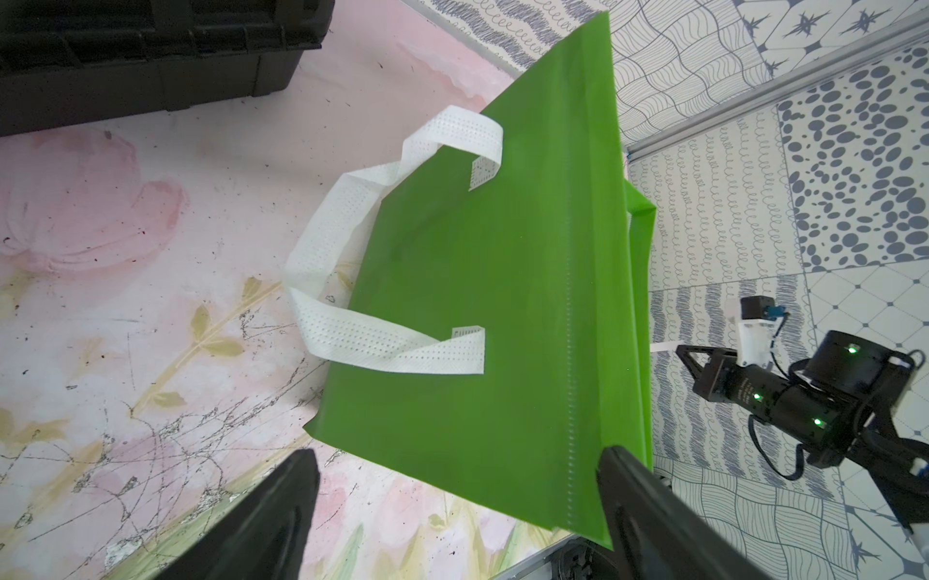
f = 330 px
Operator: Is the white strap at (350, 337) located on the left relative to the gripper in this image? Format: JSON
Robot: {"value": true}
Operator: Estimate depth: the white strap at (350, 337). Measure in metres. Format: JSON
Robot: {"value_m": 0.159}
